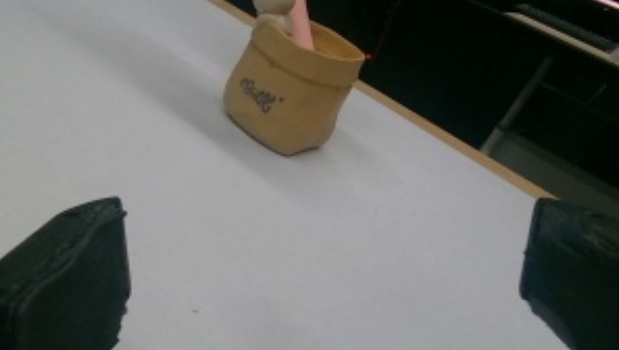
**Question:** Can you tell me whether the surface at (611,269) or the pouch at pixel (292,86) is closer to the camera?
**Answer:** The surface at (611,269).

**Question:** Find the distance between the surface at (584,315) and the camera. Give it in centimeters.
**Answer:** 7.6 centimeters.

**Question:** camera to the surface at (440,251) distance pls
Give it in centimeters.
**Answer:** 29.2 centimeters.

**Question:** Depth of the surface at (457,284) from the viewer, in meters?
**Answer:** 0.268 meters.

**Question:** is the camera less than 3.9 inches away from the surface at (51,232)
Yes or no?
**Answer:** Yes.

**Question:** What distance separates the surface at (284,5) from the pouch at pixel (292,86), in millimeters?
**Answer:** 52 millimeters.

